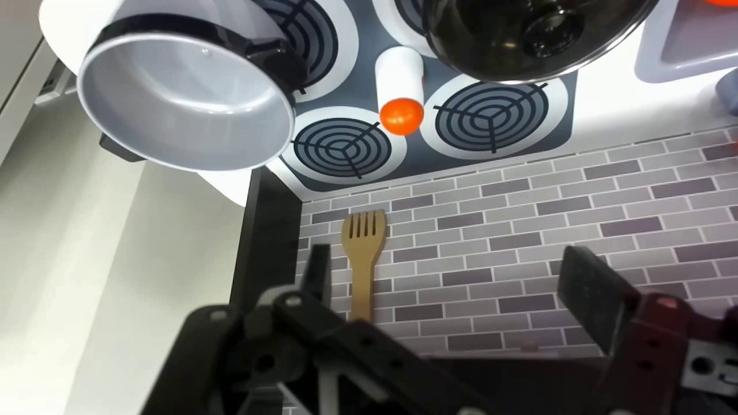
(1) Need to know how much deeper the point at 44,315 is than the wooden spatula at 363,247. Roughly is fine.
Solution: ~12 cm
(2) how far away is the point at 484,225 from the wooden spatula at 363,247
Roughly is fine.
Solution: ~12 cm
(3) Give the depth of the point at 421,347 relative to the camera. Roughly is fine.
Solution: ~36 cm
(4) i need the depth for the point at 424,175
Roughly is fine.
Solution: ~43 cm
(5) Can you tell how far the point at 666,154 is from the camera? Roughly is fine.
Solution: ~36 cm
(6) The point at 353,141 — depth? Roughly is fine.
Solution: ~38 cm
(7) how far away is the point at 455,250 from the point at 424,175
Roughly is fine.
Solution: ~8 cm
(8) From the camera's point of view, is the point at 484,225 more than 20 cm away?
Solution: yes
